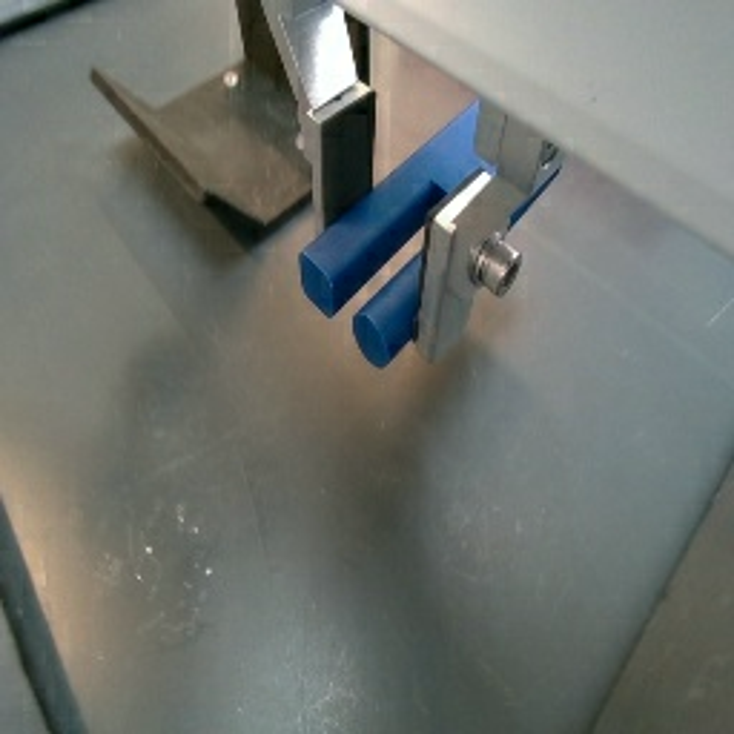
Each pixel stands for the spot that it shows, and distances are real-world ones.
**How distant is the point at (580, 402) from the point at (58, 385)? Answer in a sentence.**
I get 0.227 metres.

**Let me know the depth of the point at (351, 75). Tell me briefly.**
Close to 0.129 metres.

**How far from the camera would you say the point at (75, 61) is? Tell me briefly.**
Somewhere near 0.332 metres.

**Does the point at (58, 385) appear closer to the camera than the point at (497, 291) in this picture? True or false?**
false

**Which object has the greater depth, the point at (78, 50) or the point at (454, 365)? Tell me briefly.**
The point at (78, 50).

